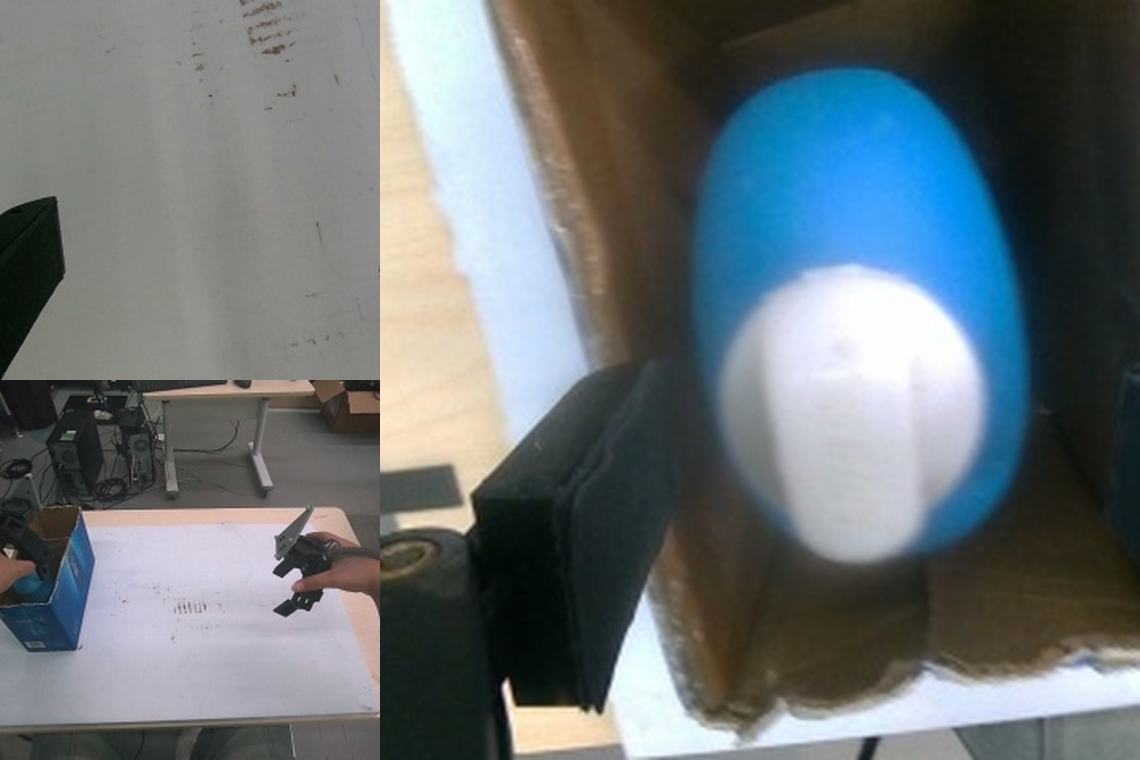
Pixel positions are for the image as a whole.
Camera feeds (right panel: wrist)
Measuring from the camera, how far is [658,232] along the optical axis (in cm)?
15.3

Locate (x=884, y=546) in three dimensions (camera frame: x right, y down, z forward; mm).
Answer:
(20, 26, 112)

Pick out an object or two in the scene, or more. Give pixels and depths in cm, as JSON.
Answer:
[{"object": "blue bottle", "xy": [867, 318], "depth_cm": 9.6}, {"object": "white cap", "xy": [850, 410], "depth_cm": 9.9}]

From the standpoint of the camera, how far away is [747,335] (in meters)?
0.101

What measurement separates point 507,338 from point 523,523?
0.264 metres

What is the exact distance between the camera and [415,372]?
342 millimetres

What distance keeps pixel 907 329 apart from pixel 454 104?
0.863ft

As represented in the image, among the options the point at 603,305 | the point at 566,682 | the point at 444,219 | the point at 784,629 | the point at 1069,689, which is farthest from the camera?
the point at 444,219

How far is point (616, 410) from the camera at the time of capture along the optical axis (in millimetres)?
84

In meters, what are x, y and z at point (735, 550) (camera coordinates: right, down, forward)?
(-0.005, 0.036, 0.151)

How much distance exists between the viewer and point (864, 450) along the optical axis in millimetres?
102

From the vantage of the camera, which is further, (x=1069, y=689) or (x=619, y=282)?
(x=1069, y=689)

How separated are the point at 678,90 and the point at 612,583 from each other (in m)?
0.148

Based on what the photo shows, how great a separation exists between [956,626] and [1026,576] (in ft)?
0.058

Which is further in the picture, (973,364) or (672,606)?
(672,606)

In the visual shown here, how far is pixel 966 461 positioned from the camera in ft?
0.349

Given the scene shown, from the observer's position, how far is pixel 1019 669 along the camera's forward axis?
12.3 cm

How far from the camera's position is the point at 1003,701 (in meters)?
0.301
